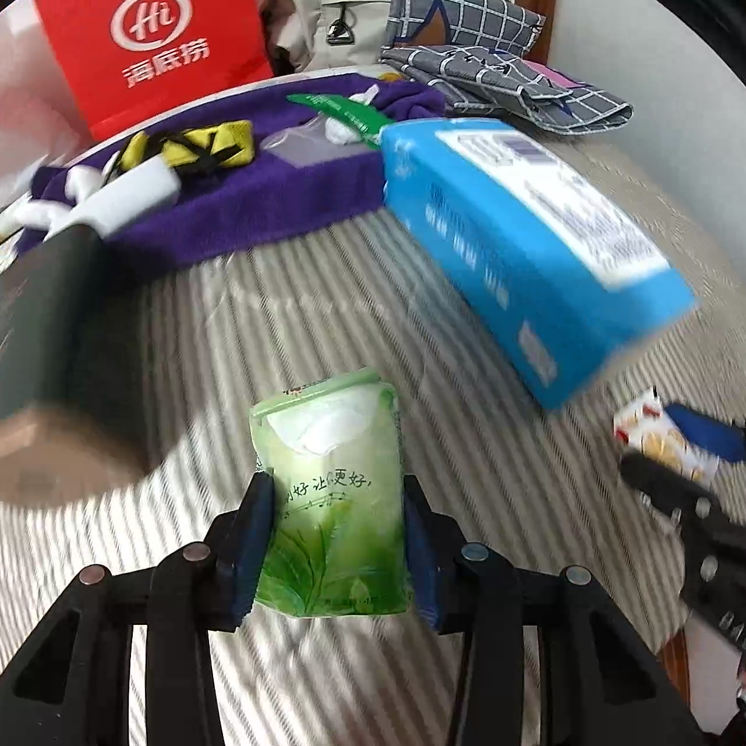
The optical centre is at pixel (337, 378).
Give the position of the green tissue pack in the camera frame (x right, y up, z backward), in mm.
[-2, -13, -97]
